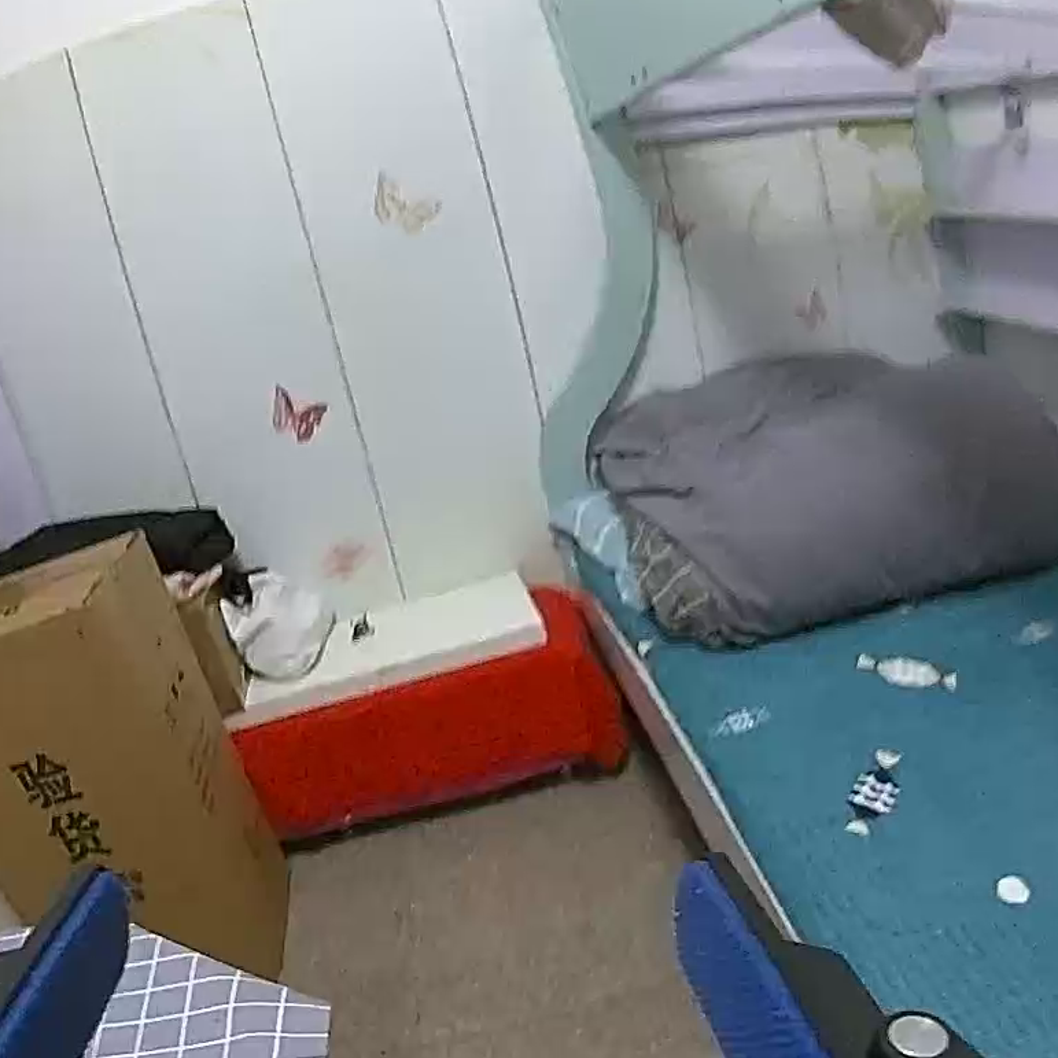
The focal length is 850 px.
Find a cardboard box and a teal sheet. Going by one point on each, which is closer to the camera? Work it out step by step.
Cardboard box: pixel (203, 612), depth ≈ 165.7 cm
Teal sheet: pixel (913, 910), depth ≈ 76.1 cm
Compare the depths: 76.1 < 165.7
Closer: teal sheet
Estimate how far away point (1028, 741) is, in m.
0.903
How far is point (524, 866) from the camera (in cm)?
164.1
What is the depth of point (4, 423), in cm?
168.2
